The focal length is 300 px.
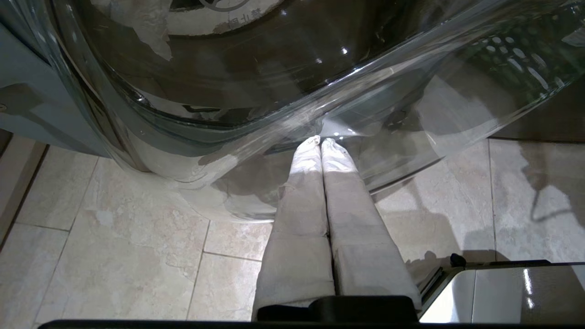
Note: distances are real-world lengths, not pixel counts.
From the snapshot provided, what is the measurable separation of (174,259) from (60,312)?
283mm

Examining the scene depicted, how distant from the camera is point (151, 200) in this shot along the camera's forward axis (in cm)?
74.9

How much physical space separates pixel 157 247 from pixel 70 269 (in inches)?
8.46

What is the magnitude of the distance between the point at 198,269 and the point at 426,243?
0.531 m

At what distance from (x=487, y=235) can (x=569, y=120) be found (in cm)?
30.6

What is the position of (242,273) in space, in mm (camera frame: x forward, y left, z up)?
(682, 114, -241)

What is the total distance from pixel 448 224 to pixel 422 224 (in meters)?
0.060

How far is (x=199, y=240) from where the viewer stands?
0.710 metres

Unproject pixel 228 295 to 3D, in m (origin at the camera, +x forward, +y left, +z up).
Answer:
(0.669, 0.143, -0.286)

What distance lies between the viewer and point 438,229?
0.694 metres

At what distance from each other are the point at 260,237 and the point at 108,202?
1.315 feet

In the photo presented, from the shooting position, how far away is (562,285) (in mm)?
407

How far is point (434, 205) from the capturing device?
0.712 metres

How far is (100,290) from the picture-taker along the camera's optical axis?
2.257ft

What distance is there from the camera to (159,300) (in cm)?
67.4

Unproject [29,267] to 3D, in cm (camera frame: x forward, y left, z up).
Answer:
(71.7, 63.4, -23.9)

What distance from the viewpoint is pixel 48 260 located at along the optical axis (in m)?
0.719

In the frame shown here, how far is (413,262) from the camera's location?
2.209 ft
